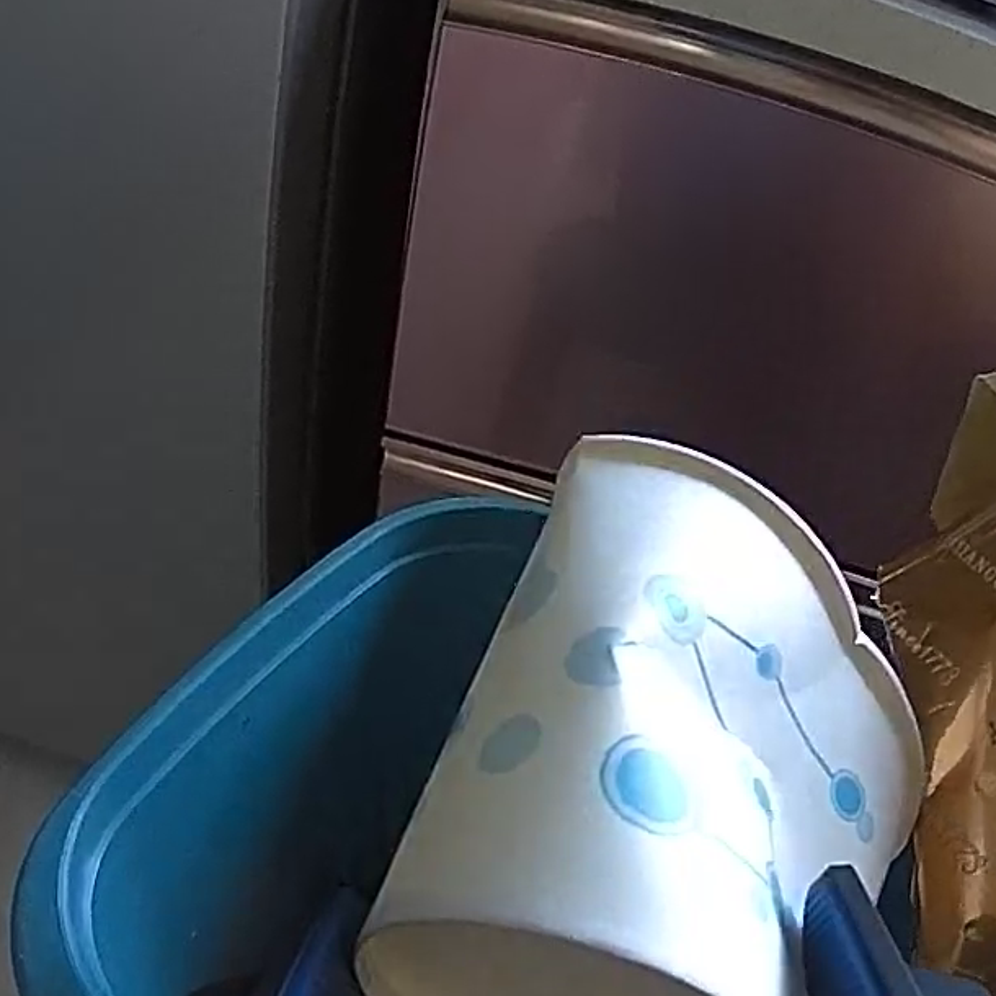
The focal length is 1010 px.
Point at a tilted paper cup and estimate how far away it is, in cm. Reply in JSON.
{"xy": [650, 794], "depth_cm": 10.3}
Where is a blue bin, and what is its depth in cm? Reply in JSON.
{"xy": [116, 838], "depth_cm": 20.1}
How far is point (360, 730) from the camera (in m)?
0.296
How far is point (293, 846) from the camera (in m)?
0.292
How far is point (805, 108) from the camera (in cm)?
48.0
